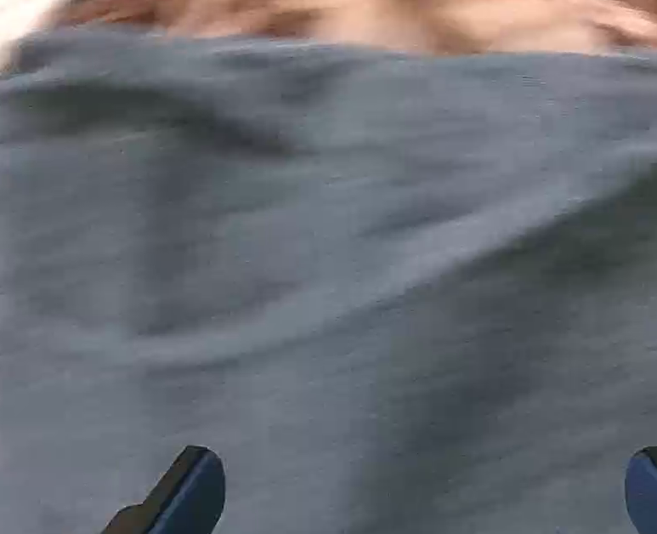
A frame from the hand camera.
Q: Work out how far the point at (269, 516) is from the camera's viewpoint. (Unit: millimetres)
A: 151 millimetres
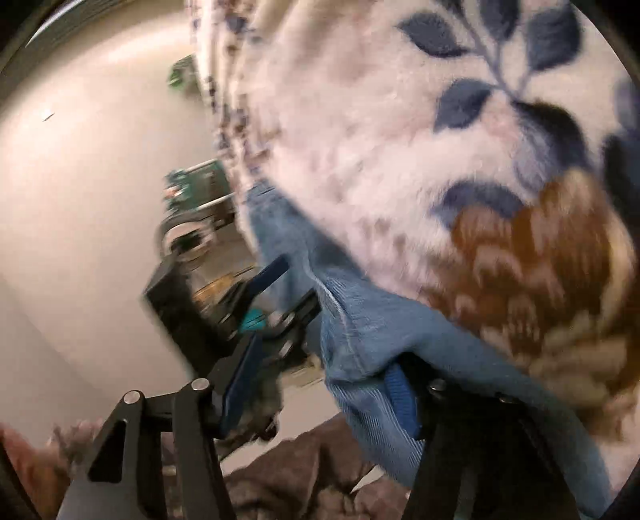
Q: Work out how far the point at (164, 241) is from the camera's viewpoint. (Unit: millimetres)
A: 1577 millimetres
